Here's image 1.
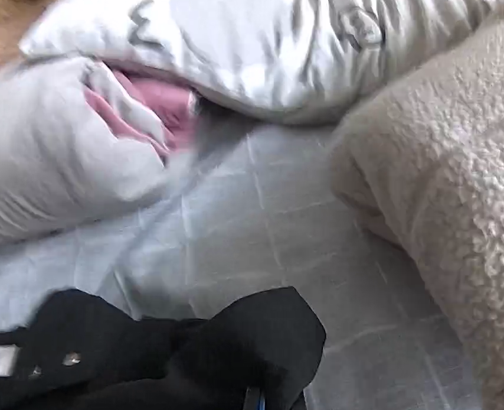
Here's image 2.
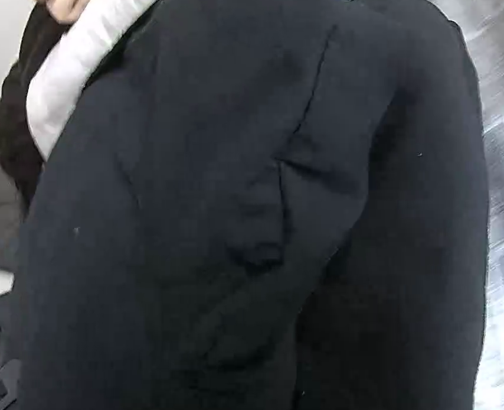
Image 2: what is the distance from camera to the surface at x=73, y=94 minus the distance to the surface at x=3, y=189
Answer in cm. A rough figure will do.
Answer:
-51
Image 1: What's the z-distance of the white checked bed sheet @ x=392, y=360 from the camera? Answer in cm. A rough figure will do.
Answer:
19
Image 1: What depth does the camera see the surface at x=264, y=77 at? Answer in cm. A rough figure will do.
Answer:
38
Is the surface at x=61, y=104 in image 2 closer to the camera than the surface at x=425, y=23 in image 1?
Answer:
no
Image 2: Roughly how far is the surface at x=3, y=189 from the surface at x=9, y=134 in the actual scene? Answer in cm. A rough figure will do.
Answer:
21
